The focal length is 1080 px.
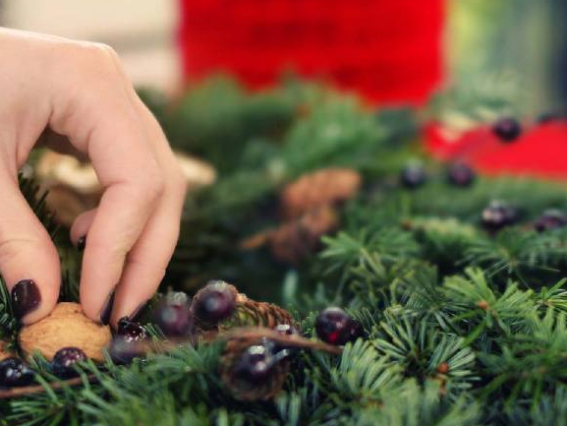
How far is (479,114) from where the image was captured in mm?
667

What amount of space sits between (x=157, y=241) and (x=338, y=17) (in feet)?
1.74

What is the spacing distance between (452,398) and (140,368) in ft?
0.35

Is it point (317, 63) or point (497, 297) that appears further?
point (317, 63)

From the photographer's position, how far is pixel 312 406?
0.36 m

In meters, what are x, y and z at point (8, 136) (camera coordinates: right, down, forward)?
(-0.10, -0.03, 0.40)

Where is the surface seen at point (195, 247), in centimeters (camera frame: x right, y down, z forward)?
(-4, 2, 50)

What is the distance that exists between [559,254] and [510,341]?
10 cm

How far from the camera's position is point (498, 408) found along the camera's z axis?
36cm

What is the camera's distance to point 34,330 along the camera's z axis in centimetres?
38

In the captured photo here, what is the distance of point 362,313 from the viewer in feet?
1.35

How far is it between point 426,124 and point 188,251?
26 cm

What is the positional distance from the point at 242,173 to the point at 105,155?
0.70 feet

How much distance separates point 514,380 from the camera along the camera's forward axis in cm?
36

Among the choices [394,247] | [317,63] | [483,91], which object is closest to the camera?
[394,247]

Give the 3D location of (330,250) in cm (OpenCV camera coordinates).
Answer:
(2, 2, 47)

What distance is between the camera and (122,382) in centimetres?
35

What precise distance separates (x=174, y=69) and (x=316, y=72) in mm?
525

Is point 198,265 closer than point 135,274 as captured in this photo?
No

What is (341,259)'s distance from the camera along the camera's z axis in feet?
1.58

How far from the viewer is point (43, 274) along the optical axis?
38 cm

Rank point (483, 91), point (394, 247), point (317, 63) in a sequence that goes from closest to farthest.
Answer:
point (394, 247)
point (483, 91)
point (317, 63)

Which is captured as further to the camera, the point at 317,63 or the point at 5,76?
the point at 317,63
